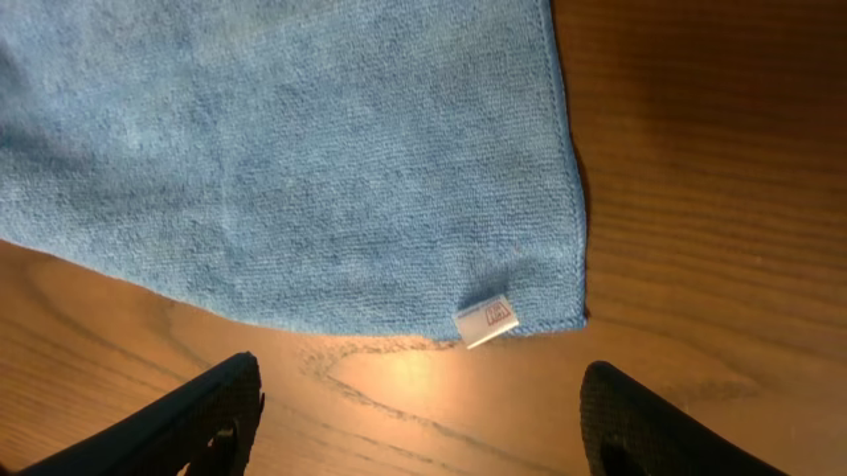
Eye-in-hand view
relative to the small white tag, is the blue cloth @ (293,159) left or right in the picture?
=> left
Is the small white tag more than 0.035 metres wide?
=> no
In the image, is the small white tag down or up with respect to the blue cloth @ (293,159)?
=> down
